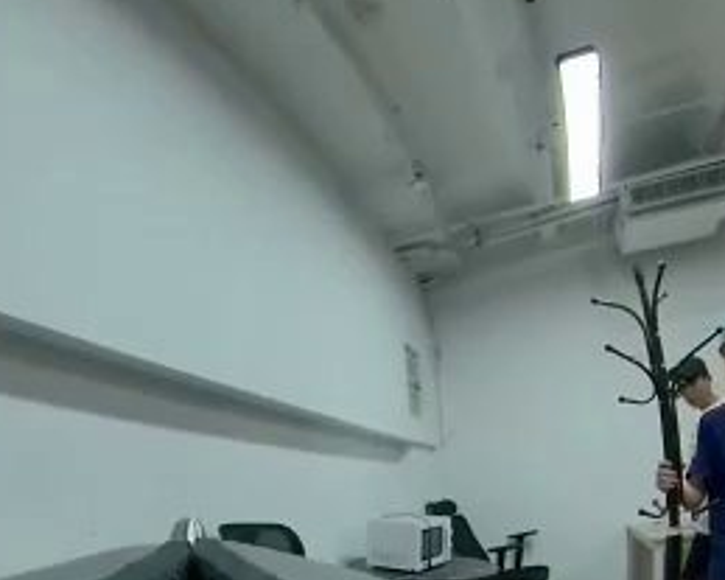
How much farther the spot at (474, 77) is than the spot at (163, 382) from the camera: 1.37 meters.
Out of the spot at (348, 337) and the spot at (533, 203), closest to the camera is the spot at (348, 337).
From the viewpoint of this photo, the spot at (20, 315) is 0.72 meters away.
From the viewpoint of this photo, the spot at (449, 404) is 4.05 meters away.
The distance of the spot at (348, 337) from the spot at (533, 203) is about 2.17 meters.
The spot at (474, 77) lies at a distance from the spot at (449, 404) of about 2.72 meters.
